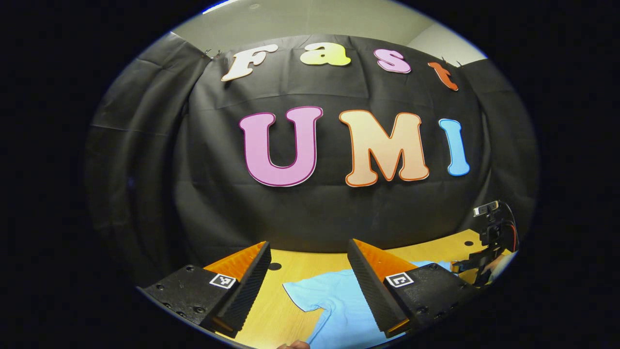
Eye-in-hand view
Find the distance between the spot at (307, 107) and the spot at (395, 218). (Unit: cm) 55.5
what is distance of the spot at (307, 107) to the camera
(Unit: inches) 19.4
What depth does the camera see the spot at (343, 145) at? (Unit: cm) 50.1
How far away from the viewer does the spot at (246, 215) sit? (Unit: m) 0.558
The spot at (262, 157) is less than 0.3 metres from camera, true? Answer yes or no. no
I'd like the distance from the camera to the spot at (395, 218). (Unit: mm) 489
